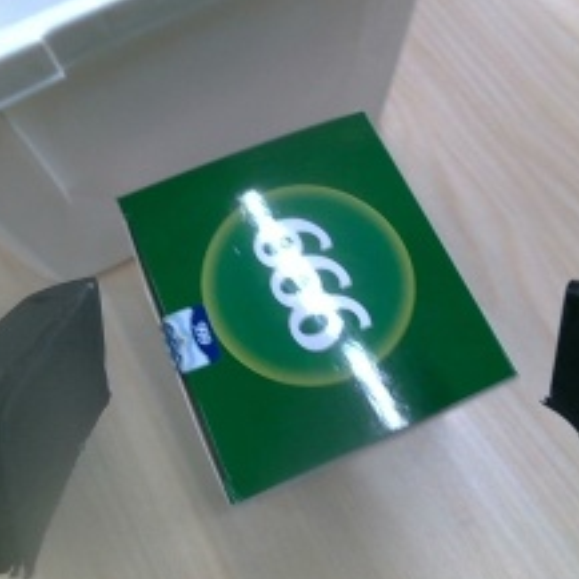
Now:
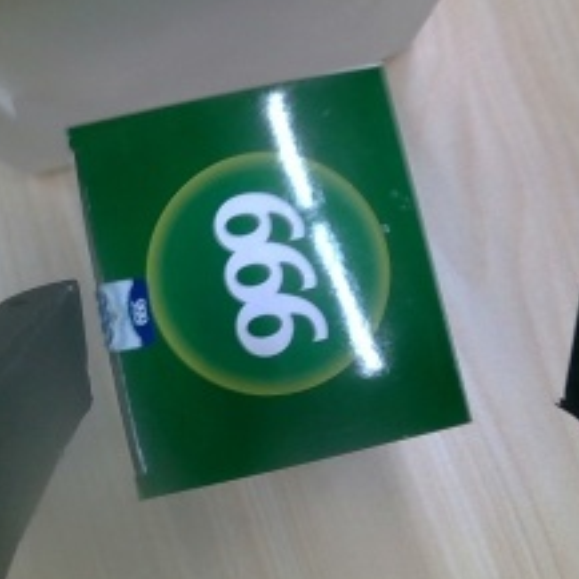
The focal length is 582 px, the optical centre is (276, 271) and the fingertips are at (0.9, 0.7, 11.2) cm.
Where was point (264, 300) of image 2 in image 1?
[309, 302]
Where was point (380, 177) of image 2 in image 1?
[386, 193]
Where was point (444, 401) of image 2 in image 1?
[489, 365]
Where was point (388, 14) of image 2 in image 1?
[360, 87]
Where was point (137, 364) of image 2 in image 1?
[207, 378]
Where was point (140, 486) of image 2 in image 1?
[227, 492]
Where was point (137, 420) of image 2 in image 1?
[213, 430]
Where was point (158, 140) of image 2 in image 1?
[196, 192]
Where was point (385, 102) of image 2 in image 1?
[377, 138]
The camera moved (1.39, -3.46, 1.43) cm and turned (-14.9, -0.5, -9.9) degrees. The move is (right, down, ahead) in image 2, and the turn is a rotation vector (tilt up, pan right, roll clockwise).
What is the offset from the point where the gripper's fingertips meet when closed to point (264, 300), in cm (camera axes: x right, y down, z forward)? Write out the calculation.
In image 1: (309, 302)
Lens distortion: small
With the camera's turn undone = (309, 302) rotated by (14.9, 0.5, 9.9) degrees = (322, 155)
Shift in y = 155 − 300 = -145 px
Pixels from centre = 155 − 271 = -116 px
Depth = (focal length × move down − pixels from centre × move ahead) ÷ shift = (582 × (-3.46) − (-116) × 1.43) ÷ (-145) = (-2013.72 − (-165.88)) ÷ (-145) = -1847.84 ÷ (-145) = 12.7 cm
Right of the camera = (x − centre x) × depth ÷ focal length = (264 − 276) × 12.7 ÷ 582 = -0.3 cm
Down from the camera = (y − centre y) × depth ÷ focal length = (300 − 271) × 12.7 ÷ 582 = 0.6 cm
Offset = (right, down, depth) − fingertips = (-0.3, 0.6, 12.7) − (0.9, 0.7, 11.2) = (-1.2, -0.1, 1.5) cm
If I closed now, would that point be between the fingertips? maybe
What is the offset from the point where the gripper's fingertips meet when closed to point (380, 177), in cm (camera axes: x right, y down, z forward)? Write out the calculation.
In image 1: (386, 193)
Lens distortion: small
With the camera's turn undone = (386, 193) rotated by (14.9, 0.5, 9.9) degrees = (425, 53)
Shift in y = 53 − 177 = -124 px
Pixels from centre = 53 − 271 = -218 px
Depth = (focal length × move down − pixels from centre × move ahead) ÷ shift = (582 × (-3.46) − (-218) × 1.43) ÷ (-124) = (-2013.72 − (-311.74)) ÷ (-124) = -1701.98 ÷ (-124) = 13.7 cm
Right of the camera = (x − centre x) × depth ÷ focal length = (380 − 276) × 13.7 ÷ 582 = 2.4 cm
Down from the camera = (y − centre y) × depth ÷ focal length = (177 − 271) × 13.7 ÷ 582 = -2.2 cm
Offset = (right, down, depth) − fingertips = (2.4, -2.2, 13.7) − (0.9, 0.7, 11.2) = (1.5, -2.9, 2.5) cm
If I closed now, would that point be between the fingertips? no
